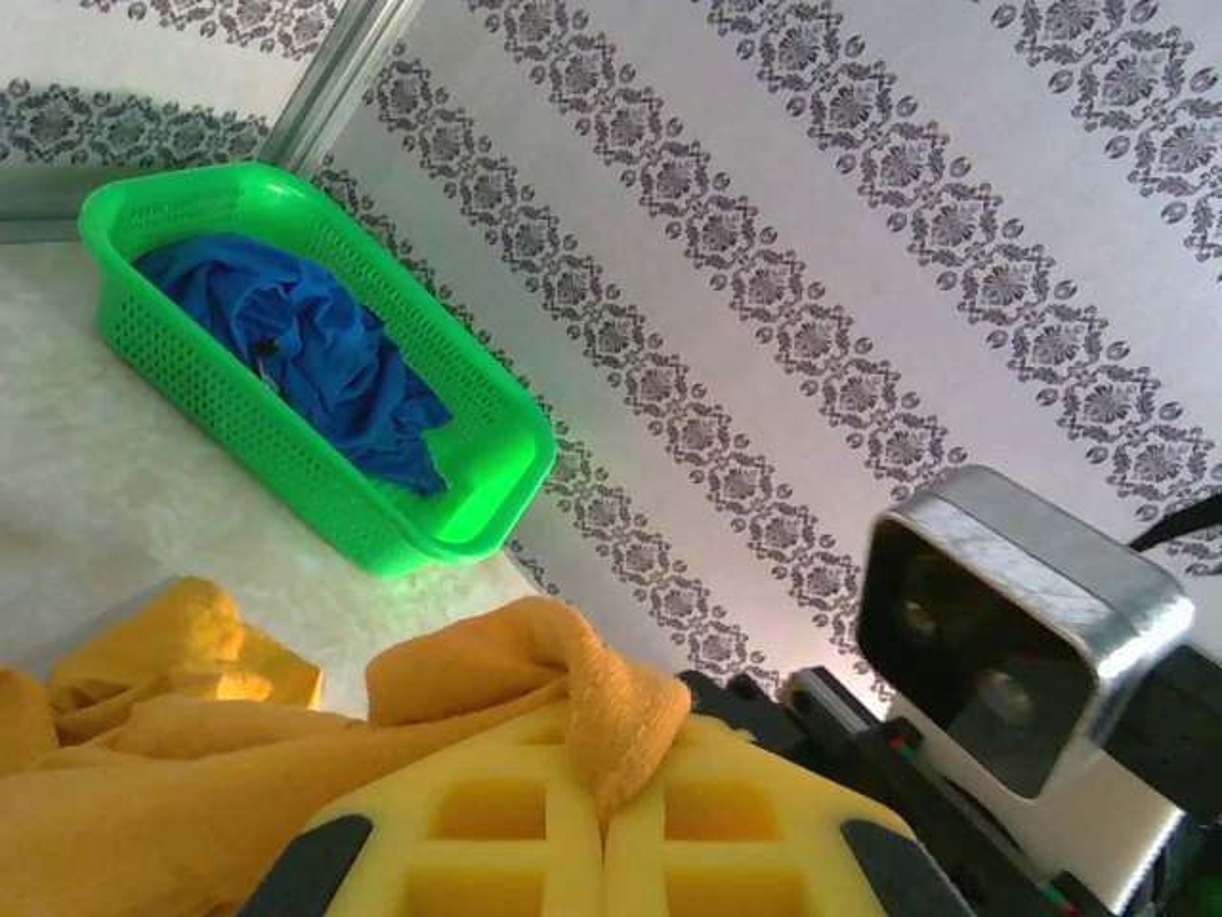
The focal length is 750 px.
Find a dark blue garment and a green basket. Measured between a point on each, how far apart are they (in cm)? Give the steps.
Dark blue garment: pixel (264, 300), depth ≈ 56.3 cm
Green basket: pixel (493, 453), depth ≈ 73.6 cm
Gap in the image plane ≈ 18.7 cm
Depth gap = 73.6 - 56.3 = 17.3 cm
Distance = √(gap in the image plane² + depth gap²) = √(18.7² + 17.3²) = 25.5 cm
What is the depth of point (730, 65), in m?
0.586
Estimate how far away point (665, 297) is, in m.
0.666
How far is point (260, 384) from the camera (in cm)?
50.0
